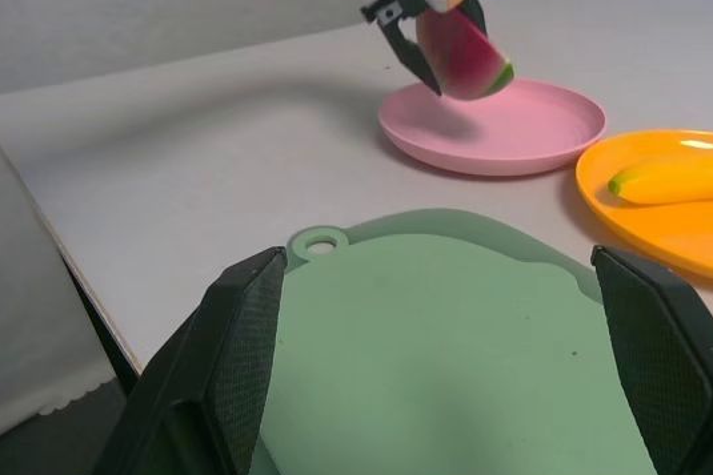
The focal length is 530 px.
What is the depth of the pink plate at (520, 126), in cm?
42.4
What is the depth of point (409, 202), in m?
0.375
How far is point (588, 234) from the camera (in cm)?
33.5
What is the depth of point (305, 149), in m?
0.449
